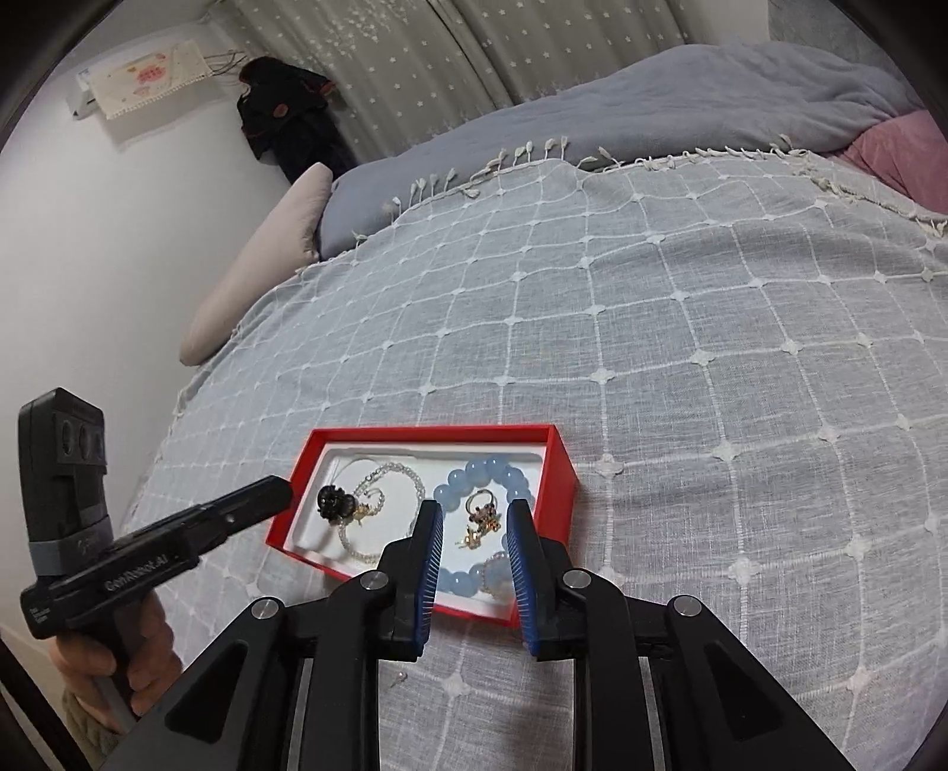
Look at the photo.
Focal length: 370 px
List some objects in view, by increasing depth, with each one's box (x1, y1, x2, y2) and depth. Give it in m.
- red box: [266, 424, 578, 626]; 0.172 m
- blue bead bracelet: [433, 455, 534, 512]; 0.188 m
- beige pillow: [180, 163, 332, 366]; 0.719 m

